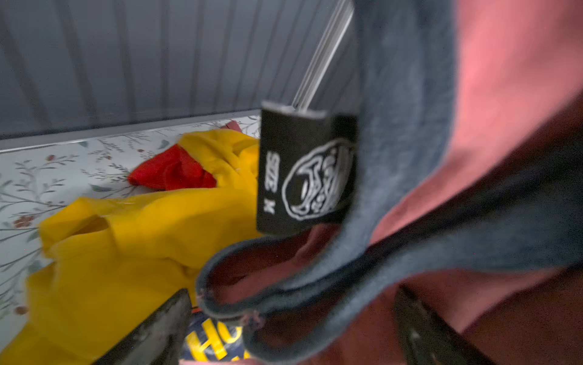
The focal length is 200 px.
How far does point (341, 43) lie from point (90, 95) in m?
0.58

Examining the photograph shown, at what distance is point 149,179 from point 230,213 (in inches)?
7.82

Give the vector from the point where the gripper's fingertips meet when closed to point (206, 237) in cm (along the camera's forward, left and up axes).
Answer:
(8.3, 7.3, 0.7)

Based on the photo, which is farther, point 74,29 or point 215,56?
point 215,56

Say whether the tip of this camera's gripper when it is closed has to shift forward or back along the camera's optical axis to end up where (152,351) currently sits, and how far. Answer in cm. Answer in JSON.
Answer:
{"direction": "back", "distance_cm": 2.3}

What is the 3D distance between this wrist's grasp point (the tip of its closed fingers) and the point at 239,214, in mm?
107

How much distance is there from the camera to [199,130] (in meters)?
0.44

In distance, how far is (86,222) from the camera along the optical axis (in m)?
0.19

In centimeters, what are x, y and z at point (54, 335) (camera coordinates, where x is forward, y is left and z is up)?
(13.6, 15.8, -9.5)

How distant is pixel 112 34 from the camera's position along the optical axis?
293mm

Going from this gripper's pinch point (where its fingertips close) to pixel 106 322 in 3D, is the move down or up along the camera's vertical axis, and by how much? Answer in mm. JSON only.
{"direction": "down", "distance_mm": 40}

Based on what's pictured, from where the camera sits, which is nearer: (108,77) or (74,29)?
(74,29)

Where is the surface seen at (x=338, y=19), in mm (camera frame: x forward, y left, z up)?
(540, -123, 403)

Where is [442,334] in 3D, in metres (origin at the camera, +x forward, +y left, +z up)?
(0.066, -0.048, -0.046)

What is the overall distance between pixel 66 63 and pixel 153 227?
29.9 cm

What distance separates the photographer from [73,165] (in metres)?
0.29

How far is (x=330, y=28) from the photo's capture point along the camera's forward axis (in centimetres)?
55.8

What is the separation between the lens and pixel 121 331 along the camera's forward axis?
144 mm

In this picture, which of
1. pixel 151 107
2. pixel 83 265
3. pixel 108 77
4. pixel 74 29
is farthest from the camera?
pixel 151 107

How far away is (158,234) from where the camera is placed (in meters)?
0.17

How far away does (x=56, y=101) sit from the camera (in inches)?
12.05

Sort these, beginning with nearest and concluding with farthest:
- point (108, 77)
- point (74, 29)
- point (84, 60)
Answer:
1. point (74, 29)
2. point (84, 60)
3. point (108, 77)

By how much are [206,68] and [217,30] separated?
0.07m

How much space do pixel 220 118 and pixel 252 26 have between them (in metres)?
0.20

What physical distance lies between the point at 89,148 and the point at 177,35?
0.726ft

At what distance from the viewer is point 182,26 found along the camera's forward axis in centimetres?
34.1

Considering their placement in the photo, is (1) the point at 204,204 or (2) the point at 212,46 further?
(2) the point at 212,46
